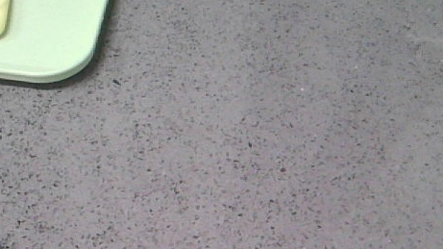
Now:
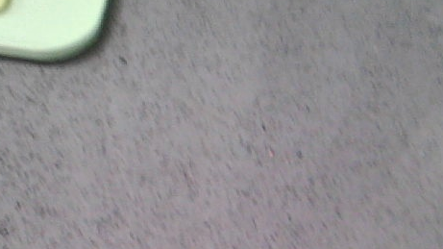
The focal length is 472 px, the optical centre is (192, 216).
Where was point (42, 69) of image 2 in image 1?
[40, 93]
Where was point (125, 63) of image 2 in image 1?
[119, 86]
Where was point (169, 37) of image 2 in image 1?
[160, 59]
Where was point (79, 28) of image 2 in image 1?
[75, 52]
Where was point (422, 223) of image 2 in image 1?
[396, 233]
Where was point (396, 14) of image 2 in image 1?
[375, 33]
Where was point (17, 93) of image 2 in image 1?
[18, 116]
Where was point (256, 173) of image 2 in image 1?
[241, 188]
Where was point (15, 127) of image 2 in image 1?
[16, 148]
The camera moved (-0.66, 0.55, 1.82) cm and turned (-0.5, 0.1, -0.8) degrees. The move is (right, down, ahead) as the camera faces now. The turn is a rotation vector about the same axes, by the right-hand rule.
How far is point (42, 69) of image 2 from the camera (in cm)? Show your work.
Same point in image 1: (40, 93)
Lens distortion: small
With the camera's turn undone = (40, 93) rotated by (0.5, -0.1, 0.8) degrees = (41, 86)
Shift in y = 86 − 69 = 17 px
Pixels from centre = 86 − 216 = -130 px
Depth = (focal length × move down − pixels from centre × move ahead) / shift = (472 × 0.55 − (-130) × 1.82) / 17 = (259.6 − (-236.6)) / 17 = 496.2 / 17 = 29.2 cm
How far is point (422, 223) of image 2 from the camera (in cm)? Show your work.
Same point in image 1: (396, 233)
Lens distortion: small
With the camera's turn undone = (396, 233) rotated by (0.5, -0.1, 0.8) degrees = (395, 232)
Shift in x = 395 − 422 = -27 px
Pixels from centre = 395 − 192 = 203 px
Depth = (focal length × move right − pixels from centre × move ahead) / shift = (472 × (-0.66) − 203 × 1.82) / (-27) = (-311.52 − 369.46) / (-27) = -680.98 / (-27) = 25.2 cm
